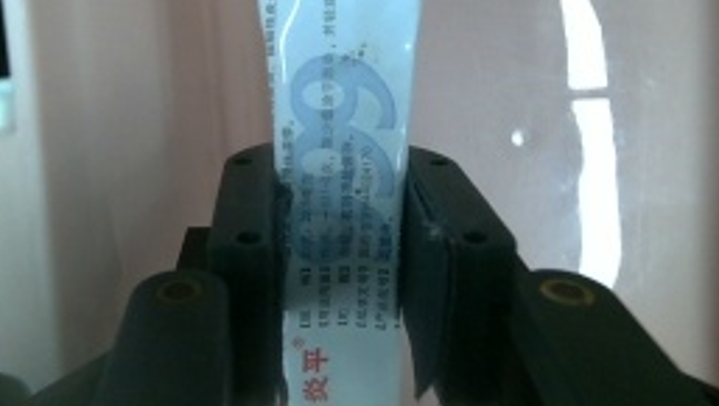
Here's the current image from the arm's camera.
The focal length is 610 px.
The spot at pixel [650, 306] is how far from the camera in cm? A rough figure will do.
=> 19
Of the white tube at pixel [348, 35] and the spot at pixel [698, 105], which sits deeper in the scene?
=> spot at pixel [698, 105]
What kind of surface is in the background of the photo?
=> The background is a smooth, shiny, pale pinkish-grey surface that reflects bright light.
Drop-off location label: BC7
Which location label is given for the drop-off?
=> BC7
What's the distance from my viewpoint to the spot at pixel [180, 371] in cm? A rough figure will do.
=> 6
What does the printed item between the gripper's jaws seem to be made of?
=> Glossy plastic or laminated material
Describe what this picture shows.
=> A black two-jaw gripper holds a glossy white and pale blue package printed with Chinese text, in front of a shiny pale surface.
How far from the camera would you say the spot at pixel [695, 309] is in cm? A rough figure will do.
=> 19
